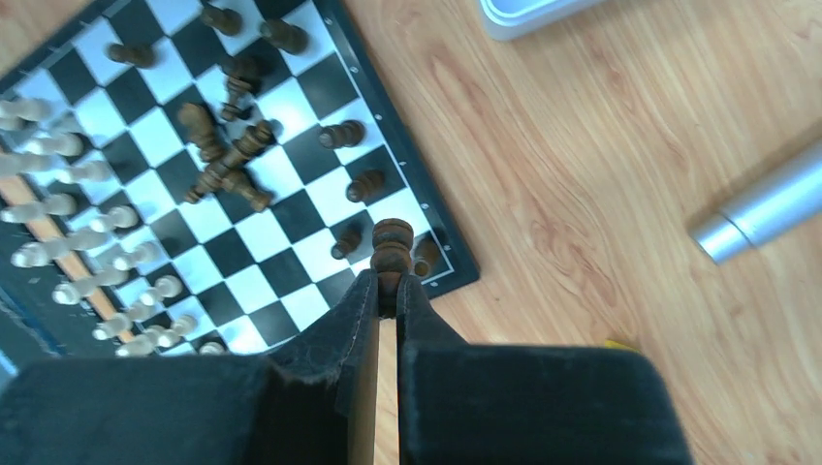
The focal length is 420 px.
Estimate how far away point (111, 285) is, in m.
0.332
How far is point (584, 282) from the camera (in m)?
0.286
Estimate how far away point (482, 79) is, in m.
0.260
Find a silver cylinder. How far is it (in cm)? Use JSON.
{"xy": [766, 205], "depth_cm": 23.1}
